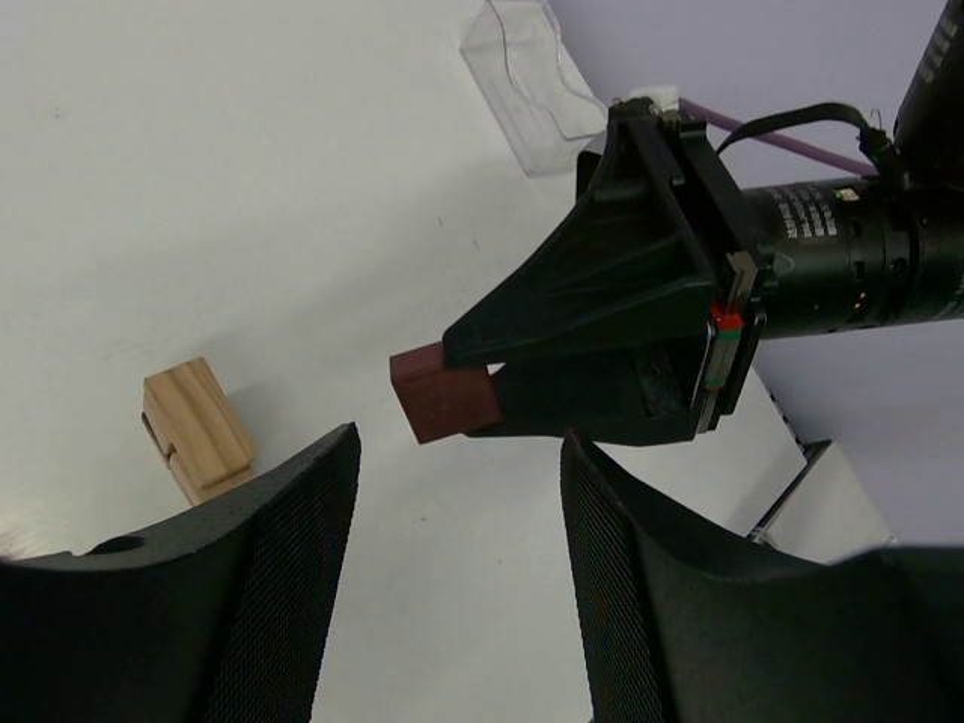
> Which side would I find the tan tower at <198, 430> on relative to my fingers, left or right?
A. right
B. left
B.
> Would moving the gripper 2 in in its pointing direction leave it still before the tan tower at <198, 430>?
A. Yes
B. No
A.
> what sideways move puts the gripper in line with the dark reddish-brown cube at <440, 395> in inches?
Left 0.3 in.
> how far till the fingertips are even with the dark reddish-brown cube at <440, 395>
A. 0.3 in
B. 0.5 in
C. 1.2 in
C.
